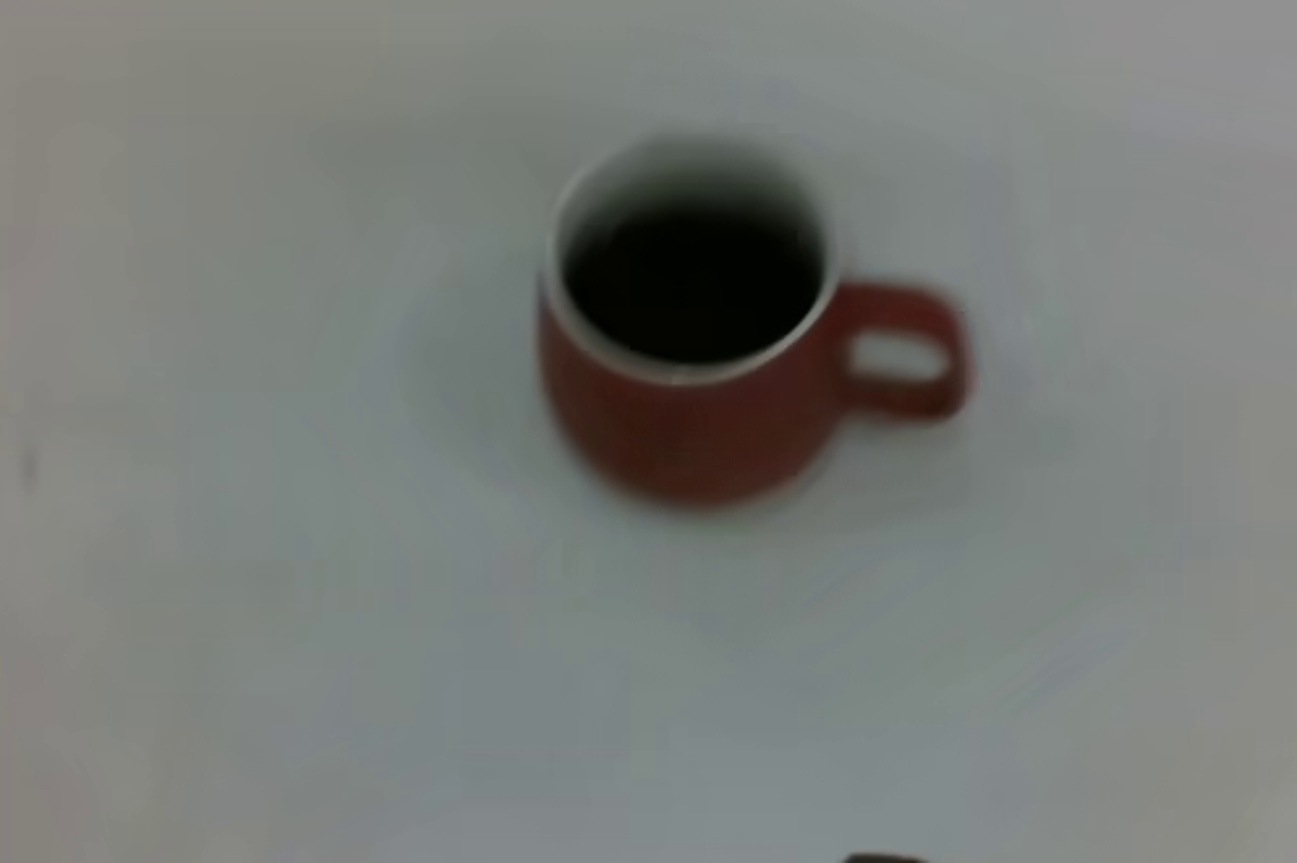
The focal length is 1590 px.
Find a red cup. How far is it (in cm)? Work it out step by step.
Location: (720, 432)
Endpoints: (666, 139), (799, 472)
Apparent span = √((799 - 666)² + (472 - 139)²) = 359 px
Physical span ≈ 10.6 cm
Distance = focal length × physical span / apparent span = 1590 × 10.6 / 359 = 46.9 cm
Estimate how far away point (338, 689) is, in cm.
47.5
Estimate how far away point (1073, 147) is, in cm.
54.1
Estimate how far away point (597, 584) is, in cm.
48.5
